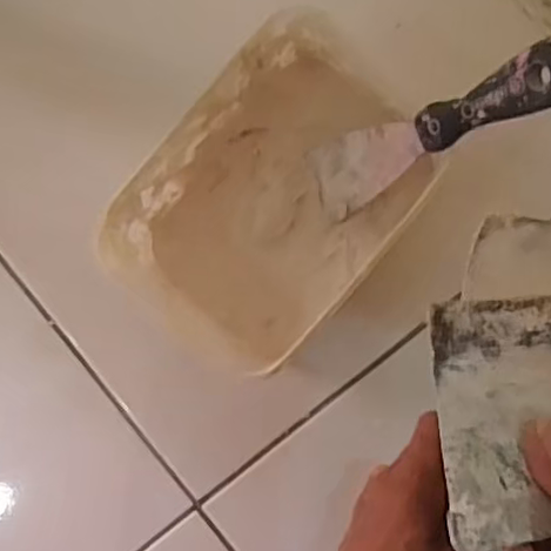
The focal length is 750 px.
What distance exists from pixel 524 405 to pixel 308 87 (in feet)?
0.87

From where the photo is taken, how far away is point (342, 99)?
19.35 inches

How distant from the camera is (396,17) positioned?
51.5 centimetres

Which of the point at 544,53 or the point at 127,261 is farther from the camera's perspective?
the point at 127,261

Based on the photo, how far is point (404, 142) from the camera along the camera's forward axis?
16.94 inches

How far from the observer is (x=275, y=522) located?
499 millimetres

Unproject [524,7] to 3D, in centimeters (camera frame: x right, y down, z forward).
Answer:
(16.8, -18.0, 49.7)

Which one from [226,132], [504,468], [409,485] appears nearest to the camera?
[504,468]

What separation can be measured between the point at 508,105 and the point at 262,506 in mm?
302

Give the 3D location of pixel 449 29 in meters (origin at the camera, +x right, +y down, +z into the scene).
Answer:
(0.118, -0.165, 0.503)

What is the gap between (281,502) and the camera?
0.50 metres

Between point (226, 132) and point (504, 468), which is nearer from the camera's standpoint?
point (504, 468)

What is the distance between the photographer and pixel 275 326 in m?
0.49

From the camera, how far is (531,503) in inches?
12.22

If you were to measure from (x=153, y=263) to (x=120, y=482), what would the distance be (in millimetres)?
168

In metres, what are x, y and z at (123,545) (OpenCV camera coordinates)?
(-0.106, 0.193, 0.543)

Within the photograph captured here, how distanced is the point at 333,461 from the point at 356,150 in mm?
206

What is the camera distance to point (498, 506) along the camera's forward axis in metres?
0.30

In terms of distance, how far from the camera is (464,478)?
301mm

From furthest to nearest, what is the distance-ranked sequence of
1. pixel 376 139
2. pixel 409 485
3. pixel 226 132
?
pixel 226 132, pixel 376 139, pixel 409 485

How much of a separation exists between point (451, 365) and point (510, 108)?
0.454 ft

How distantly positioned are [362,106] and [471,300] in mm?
208
